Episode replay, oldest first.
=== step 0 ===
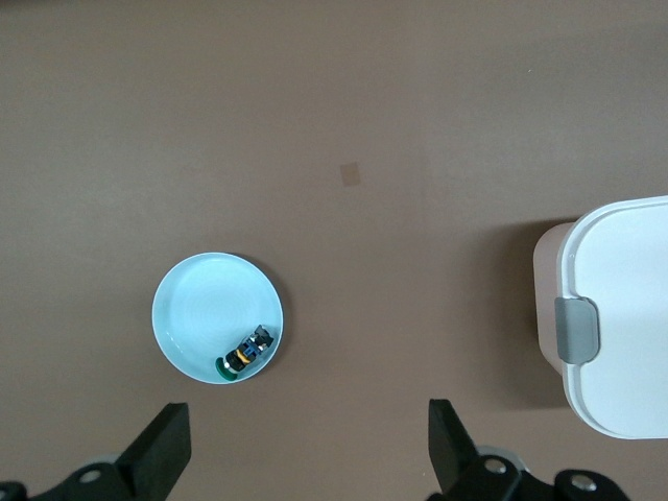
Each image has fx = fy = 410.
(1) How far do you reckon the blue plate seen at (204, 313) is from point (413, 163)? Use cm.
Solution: 35.7 centimetres.
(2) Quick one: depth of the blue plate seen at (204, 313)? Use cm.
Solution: 57.4 centimetres.
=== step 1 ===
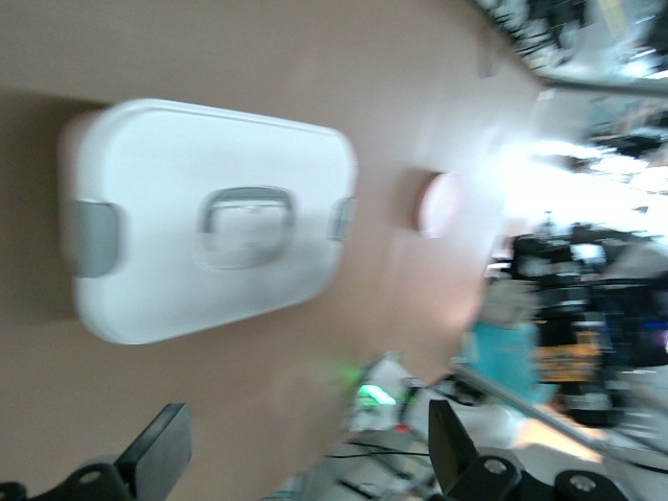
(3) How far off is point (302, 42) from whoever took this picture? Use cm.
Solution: 60.6 centimetres.
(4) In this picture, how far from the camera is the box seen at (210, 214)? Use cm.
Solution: 41.4 centimetres.
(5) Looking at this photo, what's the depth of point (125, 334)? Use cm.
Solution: 38.7 centimetres.
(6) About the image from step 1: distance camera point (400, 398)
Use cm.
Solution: 105.7 centimetres.
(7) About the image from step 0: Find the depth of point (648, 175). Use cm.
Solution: 51.5 centimetres.
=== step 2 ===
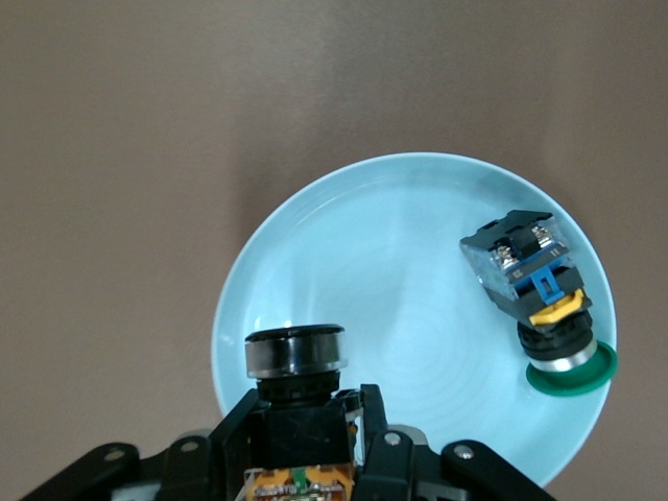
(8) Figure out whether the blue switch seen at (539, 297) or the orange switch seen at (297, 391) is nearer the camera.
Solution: The orange switch.
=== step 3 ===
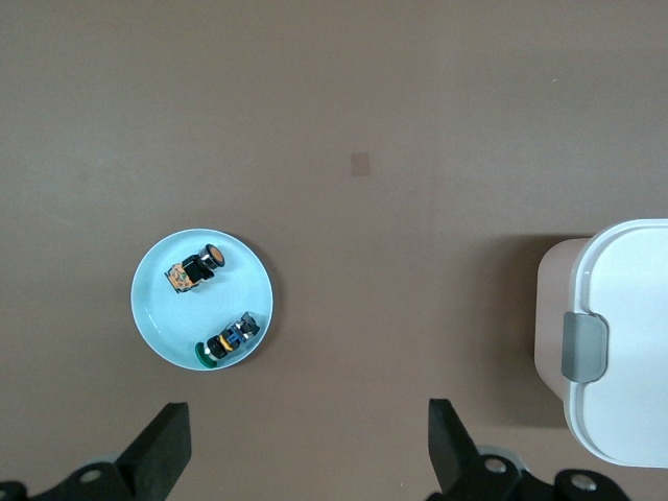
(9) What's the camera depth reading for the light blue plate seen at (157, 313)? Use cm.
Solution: 54.2 centimetres.
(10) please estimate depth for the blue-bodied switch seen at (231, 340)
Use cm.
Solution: 50.3 centimetres.
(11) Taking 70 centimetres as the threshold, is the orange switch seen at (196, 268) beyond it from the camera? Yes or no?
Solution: No.
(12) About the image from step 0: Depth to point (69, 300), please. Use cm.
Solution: 59.0 centimetres.
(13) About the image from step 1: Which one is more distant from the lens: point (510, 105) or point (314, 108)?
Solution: Point (510, 105).
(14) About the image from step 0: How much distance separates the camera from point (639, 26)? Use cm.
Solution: 50.2 centimetres.
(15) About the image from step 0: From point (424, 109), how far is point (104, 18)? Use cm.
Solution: 45.4 centimetres.
